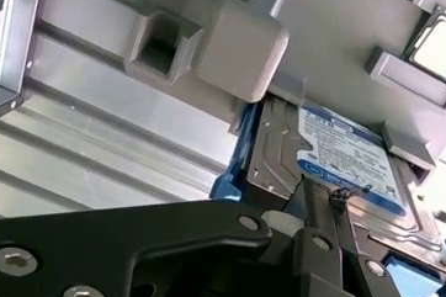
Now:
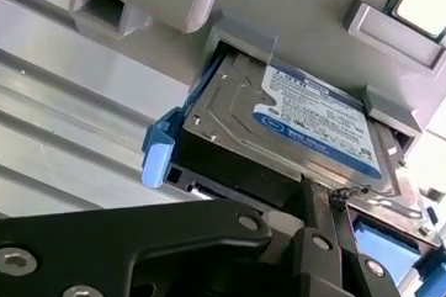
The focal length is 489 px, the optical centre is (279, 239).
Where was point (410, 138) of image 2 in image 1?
[426, 171]
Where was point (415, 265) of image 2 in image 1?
[437, 292]
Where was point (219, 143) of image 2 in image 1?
[275, 192]
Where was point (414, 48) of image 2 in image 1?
[429, 90]
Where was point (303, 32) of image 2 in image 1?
[329, 75]
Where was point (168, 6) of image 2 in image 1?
[236, 83]
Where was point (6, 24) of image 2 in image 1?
[60, 65]
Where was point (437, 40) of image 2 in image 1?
out of view
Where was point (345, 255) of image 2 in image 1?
on the gripper
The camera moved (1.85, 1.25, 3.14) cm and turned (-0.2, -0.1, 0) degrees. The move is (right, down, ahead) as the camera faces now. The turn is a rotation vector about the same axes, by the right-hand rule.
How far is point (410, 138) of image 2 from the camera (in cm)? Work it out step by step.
Match in image 1: (426, 171)
Lens distortion: small
With the camera's turn undone = (426, 171) rotated by (0.2, 0.1, 0) degrees = (427, 169)
Parallax in y = 169 − 138 = 31 px
Pixels from centre = 169 − 239 = -70 px
Depth = (focal length × move down − pixels from centre × move ahead) / parallax = (489 × 1.25 − (-70) × 3.14) / 31 = (611.25 − (-219.8)) / 31 = 831.05 / 31 = 26.8 cm
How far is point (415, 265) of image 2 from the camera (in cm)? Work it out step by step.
Match in image 1: (437, 292)
Lens distortion: small
With the camera's turn undone = (437, 292) rotated by (0.2, 0.1, 0) degrees = (438, 290)
Parallax in y = 290 − 265 = 25 px
Pixels from centre = 290 − 239 = 51 px
Depth = (focal length × move down − pixels from centre × move ahead) / parallax = (489 × 1.25 − 51 × 3.14) / 25 = (611.25 − 160.14) / 25 = 451.11 / 25 = 18.0 cm
